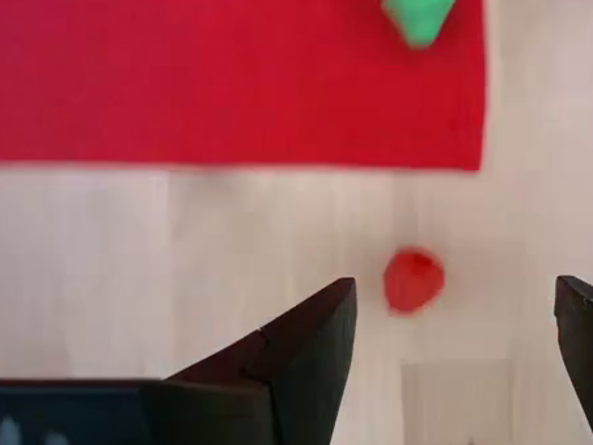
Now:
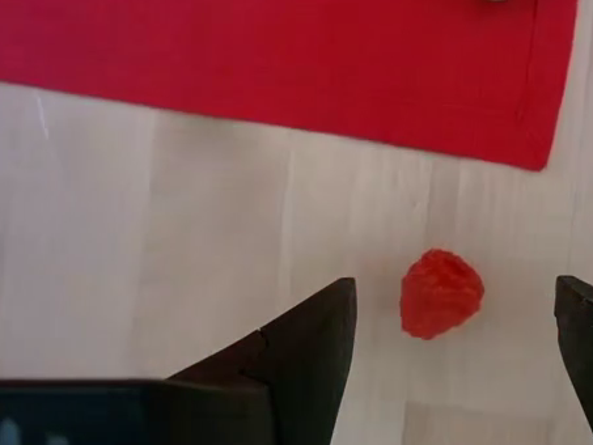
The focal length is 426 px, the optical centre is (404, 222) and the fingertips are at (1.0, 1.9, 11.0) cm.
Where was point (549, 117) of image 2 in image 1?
[477, 131]
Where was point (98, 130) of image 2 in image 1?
[116, 193]
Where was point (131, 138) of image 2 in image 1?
[146, 194]
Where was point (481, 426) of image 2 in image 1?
[457, 371]
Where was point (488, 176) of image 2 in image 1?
[436, 182]
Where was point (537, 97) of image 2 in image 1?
[466, 116]
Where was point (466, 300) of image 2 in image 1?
[433, 280]
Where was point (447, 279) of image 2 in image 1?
[419, 270]
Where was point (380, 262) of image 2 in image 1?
[363, 257]
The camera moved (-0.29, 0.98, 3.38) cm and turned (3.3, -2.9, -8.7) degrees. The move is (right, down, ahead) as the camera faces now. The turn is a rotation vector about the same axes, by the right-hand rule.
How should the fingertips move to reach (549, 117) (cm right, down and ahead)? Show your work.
In image 1: (477, 131)
Lens distortion: small
With the camera's turn undone = (477, 131) rotated by (-3.3, 2.9, 8.7) degrees = (510, 169)
Parallax in y = 169 - 117 = 52 px
Pixels from centre = 169 - 222 = -53 px
Depth = (focal length * move down - pixels from centre * move ahead) / parallax = (426 * 0.98 - (-53) * 3.38) / 52 = (417.48 - (-179.14)) / 52 = 596.62 / 52 = 11.5 cm
Right of the camera = (x - centre x) * depth / focal length = (549 - 404) * 11.5 / 426 = 3.9 cm
Down from the camera = (y - centre y) * depth / focal length = (117 - 222) * 11.5 / 426 = -2.8 cm
Offset = (right, down, depth) - fingertips = (3.9, -2.8, 11.5) - (1.0, 1.9, 11.0) = (2.9, -4.7, 0.5) cm
Between the fingers? no
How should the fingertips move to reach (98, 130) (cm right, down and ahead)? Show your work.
In image 1: (116, 193)
Lens distortion: small
With the camera's turn undone = (116, 193) rotated by (-3.3, 2.9, 8.7) degrees = (153, 178)
Parallax in x = 153 - 98 = 55 px
Pixels from centre = 153 - 404 = -251 px
Depth = (focal length * move right - pixels from centre * move ahead) / parallax = (426 * (-0.29) - (-251) * 3.38) / 55 = (-123.54 - (-848.38)) / 55 = 724.84 / 55 = 13.2 cm
Right of the camera = (x - centre x) * depth / focal length = (98 - 404) * 13.2 / 426 = -9.5 cm
Down from the camera = (y - centre y) * depth / focal length = (130 - 222) * 13.2 / 426 = -2.9 cm
Offset = (right, down, depth) - fingertips = (-9.5, -2.9, 13.2) - (1.0, 1.9, 11.0) = (-10.5, -4.8, 2.2) cm
Between the fingers? no
